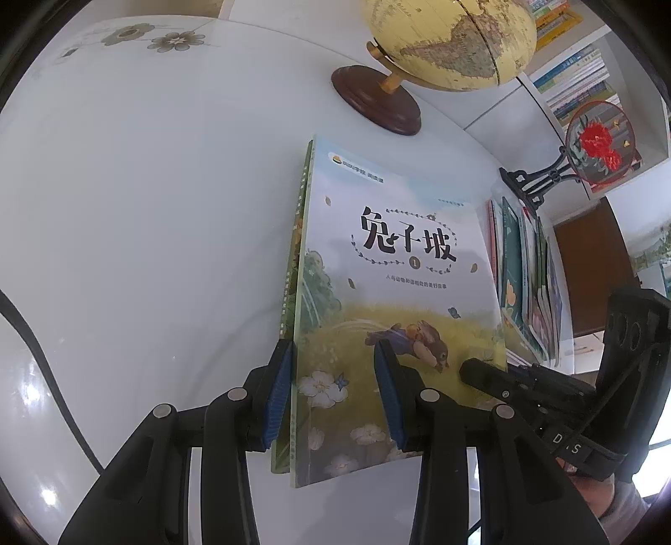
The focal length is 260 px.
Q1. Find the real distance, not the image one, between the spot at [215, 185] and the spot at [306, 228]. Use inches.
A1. roughly 2.7 inches

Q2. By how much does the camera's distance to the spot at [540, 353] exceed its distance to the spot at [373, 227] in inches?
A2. roughly 3.9 inches

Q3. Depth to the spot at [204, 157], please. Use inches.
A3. roughly 5.9 inches

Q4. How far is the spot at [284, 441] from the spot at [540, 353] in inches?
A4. roughly 14.6 inches

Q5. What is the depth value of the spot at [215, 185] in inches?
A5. roughly 5.9 inches

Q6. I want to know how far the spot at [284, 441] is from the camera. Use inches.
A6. roughly 4.3 inches

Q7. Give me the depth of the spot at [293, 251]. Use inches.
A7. roughly 5.9 inches

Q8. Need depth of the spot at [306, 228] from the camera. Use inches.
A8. roughly 6.0 inches

